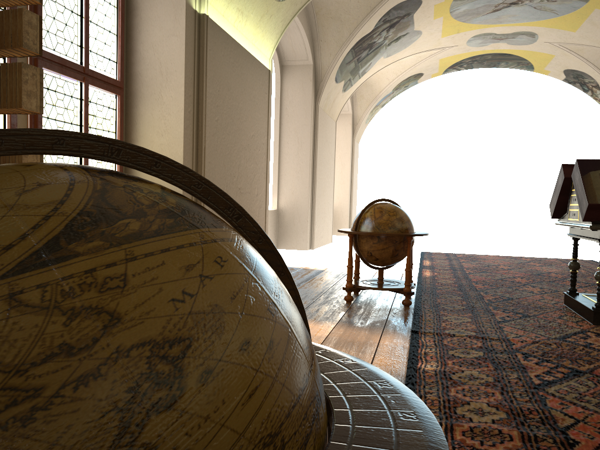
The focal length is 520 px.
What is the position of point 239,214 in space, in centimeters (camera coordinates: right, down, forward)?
(-12, -4, 101)

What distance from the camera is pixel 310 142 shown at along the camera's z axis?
1468 centimetres

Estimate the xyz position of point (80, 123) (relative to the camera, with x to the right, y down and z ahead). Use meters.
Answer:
(-2.68, -1.36, 6.35)

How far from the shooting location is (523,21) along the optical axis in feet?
55.5

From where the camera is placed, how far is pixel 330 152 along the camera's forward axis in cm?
1718

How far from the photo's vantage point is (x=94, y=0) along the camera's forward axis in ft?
21.3

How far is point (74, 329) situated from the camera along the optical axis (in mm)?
537

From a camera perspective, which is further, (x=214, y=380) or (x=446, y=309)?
(x=446, y=309)

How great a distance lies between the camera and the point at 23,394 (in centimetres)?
49

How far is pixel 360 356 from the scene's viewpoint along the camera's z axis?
15.1 feet

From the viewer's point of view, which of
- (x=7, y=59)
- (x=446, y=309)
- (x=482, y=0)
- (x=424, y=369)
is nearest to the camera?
(x=424, y=369)

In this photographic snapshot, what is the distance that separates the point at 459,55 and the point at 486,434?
20040 mm

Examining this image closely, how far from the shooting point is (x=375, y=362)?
444 cm

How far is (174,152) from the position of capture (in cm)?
713

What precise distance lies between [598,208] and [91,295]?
6.29m

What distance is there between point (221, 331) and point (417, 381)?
140 inches

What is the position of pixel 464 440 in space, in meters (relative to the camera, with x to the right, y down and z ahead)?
(0.93, 1.16, 2.93)

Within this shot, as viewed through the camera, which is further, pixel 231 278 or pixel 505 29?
pixel 505 29

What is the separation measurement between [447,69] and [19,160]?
22.0 m

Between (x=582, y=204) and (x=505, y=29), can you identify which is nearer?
(x=582, y=204)

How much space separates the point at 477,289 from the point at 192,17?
6.00 metres

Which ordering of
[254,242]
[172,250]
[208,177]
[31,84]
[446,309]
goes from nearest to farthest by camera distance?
1. [172,250]
2. [254,242]
3. [31,84]
4. [446,309]
5. [208,177]

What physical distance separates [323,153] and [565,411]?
43.6ft
